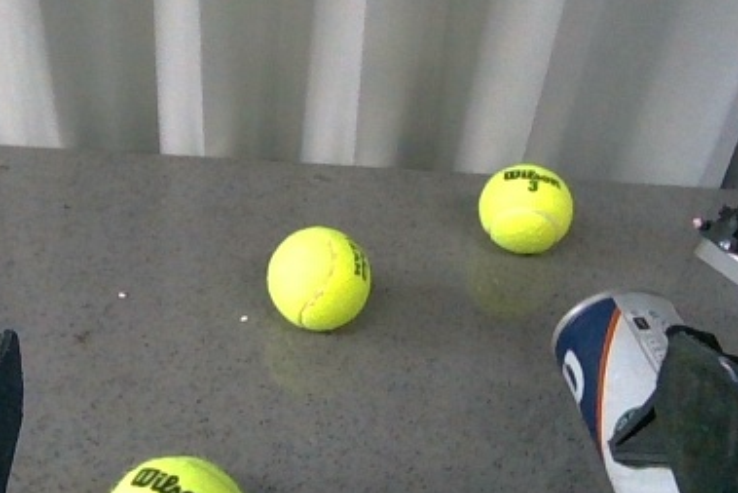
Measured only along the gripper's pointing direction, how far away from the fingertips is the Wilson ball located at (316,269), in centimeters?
32.4

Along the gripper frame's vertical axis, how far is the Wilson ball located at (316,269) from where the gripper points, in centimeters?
down 21.1

